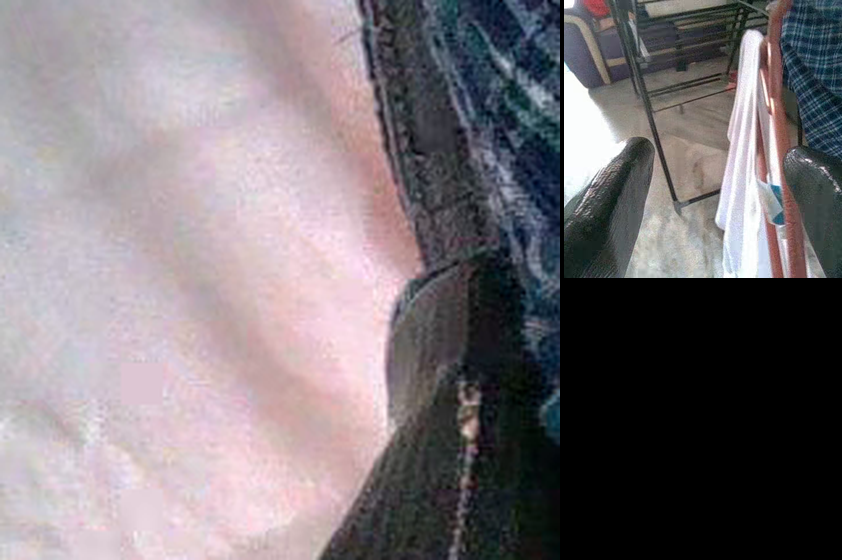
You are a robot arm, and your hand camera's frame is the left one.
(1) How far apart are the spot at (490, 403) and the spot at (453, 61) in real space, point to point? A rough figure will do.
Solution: roughly 24 millimeters
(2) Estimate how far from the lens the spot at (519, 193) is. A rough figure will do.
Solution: roughly 69 millimeters
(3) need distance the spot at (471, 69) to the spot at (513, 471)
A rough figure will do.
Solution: roughly 28 millimeters
